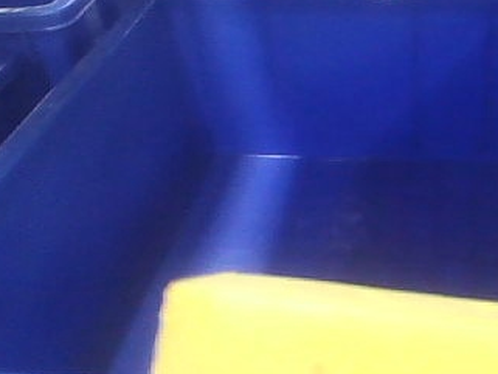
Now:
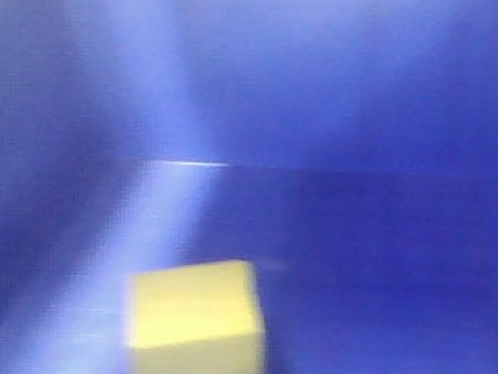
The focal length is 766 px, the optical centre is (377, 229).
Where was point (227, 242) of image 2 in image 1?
[307, 223]
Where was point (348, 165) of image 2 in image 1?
[402, 154]
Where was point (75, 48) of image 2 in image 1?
[184, 72]
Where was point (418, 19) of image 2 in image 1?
[454, 36]
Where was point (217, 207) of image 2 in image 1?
[299, 193]
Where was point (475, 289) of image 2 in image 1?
out of view
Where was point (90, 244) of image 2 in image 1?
[205, 226]
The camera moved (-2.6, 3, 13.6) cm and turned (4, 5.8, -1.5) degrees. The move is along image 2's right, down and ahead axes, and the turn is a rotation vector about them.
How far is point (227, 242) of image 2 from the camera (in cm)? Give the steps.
Match in image 1: (307, 223)
Lens distortion: small
Without the rotation = (307, 223) rotated by (-4, -5.8, 1.5) degrees = (227, 274)
Shift in y = 274 - 242 = 32 px
Pixels from centre = 274 - 229 = 45 px
Depth = (focal length × move down - pixels from centre × move ahead) / shift = (766 × 3 - 45 × 13.6) / 32 = (2298 - 612) / 32 = 1686 / 32 = 52.7 cm
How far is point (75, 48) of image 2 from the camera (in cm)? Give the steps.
Match in image 1: (184, 72)
Lens distortion: small
Without the rotation = (184, 72) rotated by (-4, -5.8, 1.5) degrees = (106, 117)
Shift in y = 117 - 48 = 69 px
Pixels from centre = 117 - 229 = -112 px
Depth = (focal length × move down - pixels from centre × move ahead) / shift = (766 × 3 - (-112) × 13.6) / 69 = (2298 - (-1523.2)) / 69 = 3821.2 / 69 = 55.4 cm
